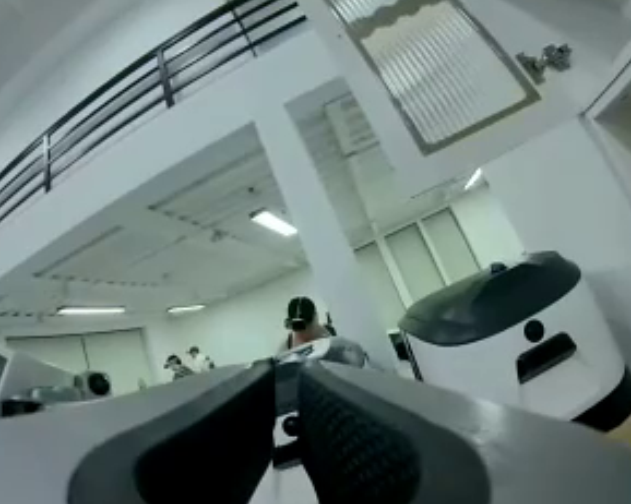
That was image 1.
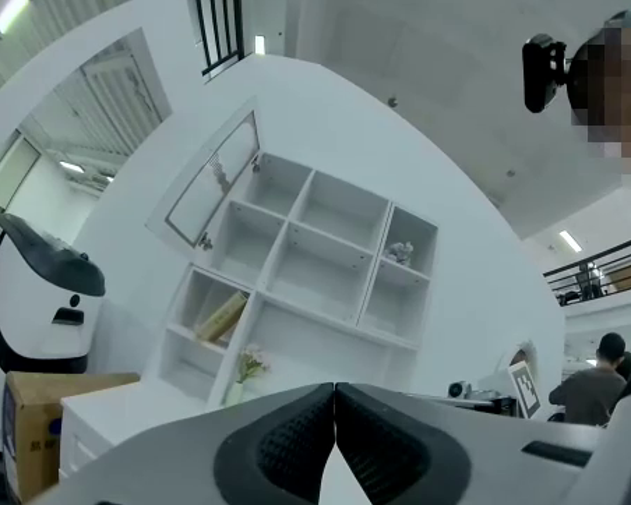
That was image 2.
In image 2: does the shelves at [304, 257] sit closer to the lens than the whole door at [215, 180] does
Nope
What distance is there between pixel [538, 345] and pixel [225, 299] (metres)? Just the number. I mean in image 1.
6.37
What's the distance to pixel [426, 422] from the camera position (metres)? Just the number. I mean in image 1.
0.07
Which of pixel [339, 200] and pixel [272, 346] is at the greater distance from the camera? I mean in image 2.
pixel [339, 200]
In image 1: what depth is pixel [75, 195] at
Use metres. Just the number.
2.37
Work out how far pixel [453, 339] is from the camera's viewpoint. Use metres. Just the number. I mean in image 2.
1.01
